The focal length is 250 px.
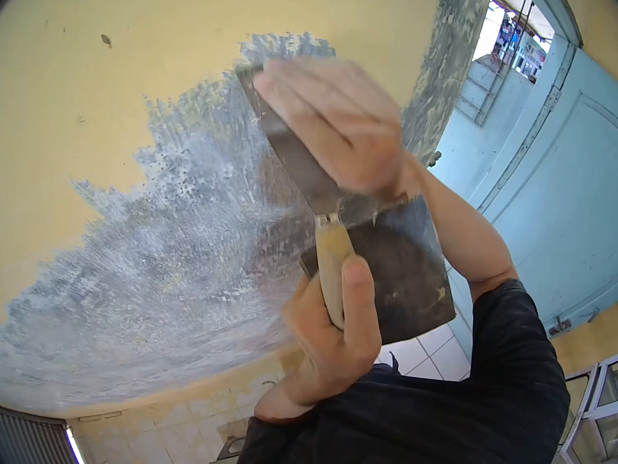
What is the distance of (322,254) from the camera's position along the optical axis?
16.9cm

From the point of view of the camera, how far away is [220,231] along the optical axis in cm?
27.5

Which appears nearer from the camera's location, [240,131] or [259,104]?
[259,104]

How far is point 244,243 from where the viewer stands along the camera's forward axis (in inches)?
12.43

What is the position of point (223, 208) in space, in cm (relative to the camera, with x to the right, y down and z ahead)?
(-8.9, -2.4, 25.1)

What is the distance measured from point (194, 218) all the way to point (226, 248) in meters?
0.08

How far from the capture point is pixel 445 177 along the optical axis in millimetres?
1362

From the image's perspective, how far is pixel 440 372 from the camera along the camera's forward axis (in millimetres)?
1350

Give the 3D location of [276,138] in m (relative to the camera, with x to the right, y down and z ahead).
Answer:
(-0.021, -0.061, 0.157)

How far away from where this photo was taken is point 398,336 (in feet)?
0.75

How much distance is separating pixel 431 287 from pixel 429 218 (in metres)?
0.07

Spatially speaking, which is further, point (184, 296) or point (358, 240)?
point (184, 296)

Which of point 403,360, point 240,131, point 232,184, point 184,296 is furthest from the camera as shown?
point 403,360

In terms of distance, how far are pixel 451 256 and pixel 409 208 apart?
158 millimetres

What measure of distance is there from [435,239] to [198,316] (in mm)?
411

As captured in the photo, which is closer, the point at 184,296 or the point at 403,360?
the point at 184,296

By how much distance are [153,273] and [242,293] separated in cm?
18.4

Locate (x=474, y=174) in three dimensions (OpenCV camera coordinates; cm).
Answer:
(91.9, -32.5, 115.5)

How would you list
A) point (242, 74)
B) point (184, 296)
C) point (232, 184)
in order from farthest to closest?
point (184, 296)
point (232, 184)
point (242, 74)

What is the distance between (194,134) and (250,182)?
0.08 metres

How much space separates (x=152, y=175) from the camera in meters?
0.17

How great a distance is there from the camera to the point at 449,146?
1260mm

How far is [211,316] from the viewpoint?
0.44 metres
